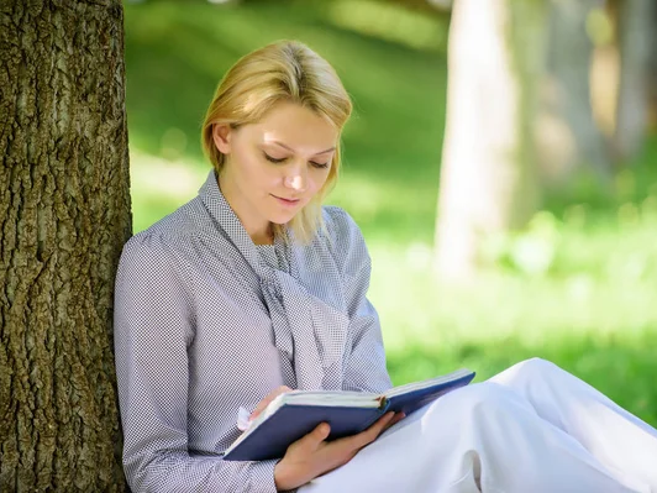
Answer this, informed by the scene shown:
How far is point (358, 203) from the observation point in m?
21.1

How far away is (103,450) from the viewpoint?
6059 mm

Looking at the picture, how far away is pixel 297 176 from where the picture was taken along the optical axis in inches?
242

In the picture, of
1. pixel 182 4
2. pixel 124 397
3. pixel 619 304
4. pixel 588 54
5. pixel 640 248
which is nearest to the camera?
pixel 124 397

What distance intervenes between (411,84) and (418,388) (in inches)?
1085

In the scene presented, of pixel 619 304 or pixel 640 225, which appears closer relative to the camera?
pixel 619 304

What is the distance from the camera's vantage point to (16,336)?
572cm

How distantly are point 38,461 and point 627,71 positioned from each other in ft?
70.9

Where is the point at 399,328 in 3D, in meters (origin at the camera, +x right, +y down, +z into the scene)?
(0.38, 0.43, 12.66)

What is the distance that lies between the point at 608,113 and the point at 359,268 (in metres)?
19.9

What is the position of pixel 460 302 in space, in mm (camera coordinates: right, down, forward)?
(755, 319, 13695)

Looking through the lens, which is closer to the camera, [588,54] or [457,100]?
[457,100]

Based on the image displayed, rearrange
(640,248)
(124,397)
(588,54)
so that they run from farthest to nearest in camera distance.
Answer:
(588,54), (640,248), (124,397)

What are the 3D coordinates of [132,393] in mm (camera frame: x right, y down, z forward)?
(-473, 355, 5766)

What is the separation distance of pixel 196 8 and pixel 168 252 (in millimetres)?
26140

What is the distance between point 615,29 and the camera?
27465 mm

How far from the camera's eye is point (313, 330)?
6309 millimetres

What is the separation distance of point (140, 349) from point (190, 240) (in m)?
0.47

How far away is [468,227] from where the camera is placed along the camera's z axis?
606 inches

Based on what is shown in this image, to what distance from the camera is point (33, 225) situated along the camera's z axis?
5731mm

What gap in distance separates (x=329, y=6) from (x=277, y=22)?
3.99m

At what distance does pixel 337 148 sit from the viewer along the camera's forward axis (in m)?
6.54

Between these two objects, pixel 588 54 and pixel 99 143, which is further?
pixel 588 54
